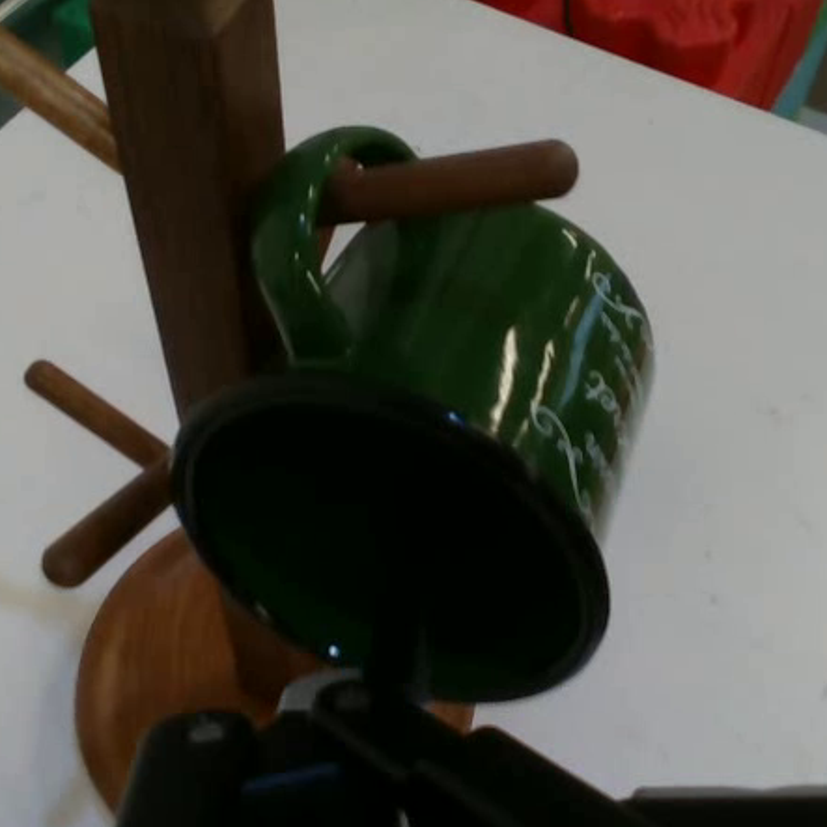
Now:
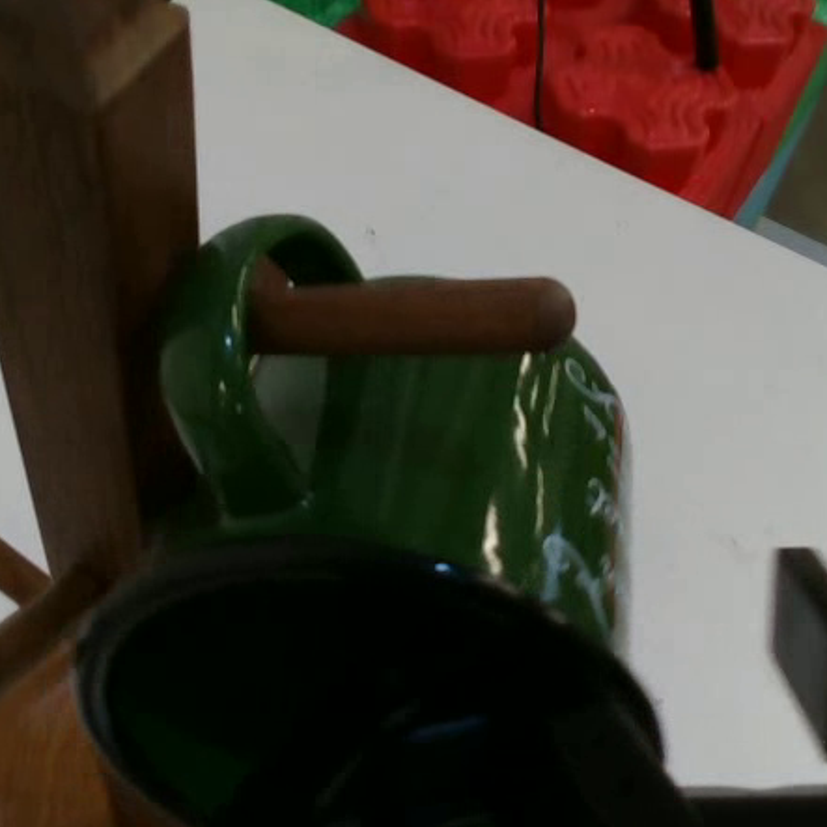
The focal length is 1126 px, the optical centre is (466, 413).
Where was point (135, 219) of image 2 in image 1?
[240, 125]
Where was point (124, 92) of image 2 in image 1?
[230, 26]
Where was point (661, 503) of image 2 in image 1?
[702, 377]
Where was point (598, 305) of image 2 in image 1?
[634, 199]
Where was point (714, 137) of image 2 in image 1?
[742, 28]
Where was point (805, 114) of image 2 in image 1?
out of view
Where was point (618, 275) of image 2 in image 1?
[652, 170]
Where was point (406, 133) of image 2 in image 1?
[442, 50]
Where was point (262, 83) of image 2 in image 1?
[303, 13]
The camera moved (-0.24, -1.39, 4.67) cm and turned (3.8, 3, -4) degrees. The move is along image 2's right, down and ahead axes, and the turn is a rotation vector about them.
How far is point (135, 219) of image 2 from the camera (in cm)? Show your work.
Match in image 1: (240, 125)
Lens distortion: small
Corrected for the turn = (240, 125) rotated by (-3.8, -3, 4) degrees = (200, 184)
Parallax in x = 200 - 135 = 65 px
Pixels from centre = 200 - 466 = -266 px
Depth = (focal length * move right - pixels from centre * move ahead) / parallax = (1126 * (-0.24) - (-266) * 4.67) / 65 = (-270.24 - (-1242.22)) / 65 = 971.98 / 65 = 15.0 cm
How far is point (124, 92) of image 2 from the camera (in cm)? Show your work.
Match in image 1: (230, 26)
Lens distortion: small
Corrected for the turn = (230, 26) rotated by (-3.8, -3, 4) degrees = (198, 86)
Parallax in x = 198 - 124 = 74 px
Pixels from centre = 198 - 466 = -268 px
Depth = (focal length * move right - pixels from centre * move ahead) / parallax = (1126 * (-0.24) - (-268) * 4.67) / 74 = (-270.24 - (-1251.56)) / 74 = 981.32 / 74 = 13.3 cm
